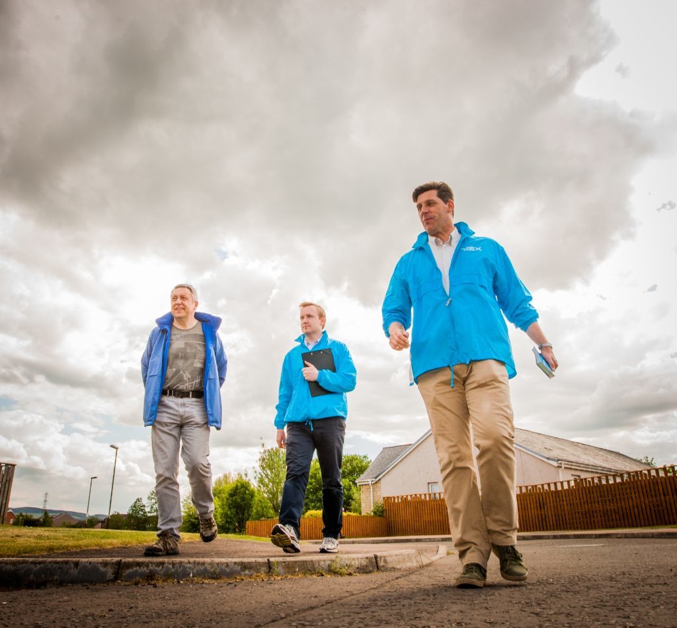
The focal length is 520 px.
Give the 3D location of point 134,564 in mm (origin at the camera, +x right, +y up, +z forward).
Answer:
(-1258, -1545, 3191)

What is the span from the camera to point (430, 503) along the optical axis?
23.5 metres

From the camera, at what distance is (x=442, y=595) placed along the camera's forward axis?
2539 millimetres

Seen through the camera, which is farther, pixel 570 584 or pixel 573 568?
pixel 573 568

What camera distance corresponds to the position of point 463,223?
150 inches

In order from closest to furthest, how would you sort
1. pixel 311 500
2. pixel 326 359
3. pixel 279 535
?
pixel 279 535
pixel 326 359
pixel 311 500

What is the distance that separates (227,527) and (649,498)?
22.9 meters

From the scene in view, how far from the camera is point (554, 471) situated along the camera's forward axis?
2584 cm

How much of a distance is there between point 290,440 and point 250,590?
2077 mm

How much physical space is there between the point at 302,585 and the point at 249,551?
4.85ft

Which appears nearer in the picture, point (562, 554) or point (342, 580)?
point (342, 580)

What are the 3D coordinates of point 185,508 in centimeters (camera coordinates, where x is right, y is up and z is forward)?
(-1117, -1424, 3778)

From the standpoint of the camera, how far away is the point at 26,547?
4402 millimetres

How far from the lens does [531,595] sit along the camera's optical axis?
7.97ft

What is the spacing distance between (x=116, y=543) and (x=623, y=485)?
57.1 feet

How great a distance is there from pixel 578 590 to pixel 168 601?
6.63ft

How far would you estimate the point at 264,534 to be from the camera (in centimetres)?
2898

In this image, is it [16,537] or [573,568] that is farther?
[16,537]

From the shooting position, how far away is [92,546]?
15.4ft

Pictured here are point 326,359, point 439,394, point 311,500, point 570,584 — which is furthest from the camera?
point 311,500

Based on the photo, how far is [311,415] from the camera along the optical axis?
484 cm

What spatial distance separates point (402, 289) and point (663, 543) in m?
7.14

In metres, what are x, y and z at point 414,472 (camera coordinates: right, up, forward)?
(4.83, -10.13, 33.03)
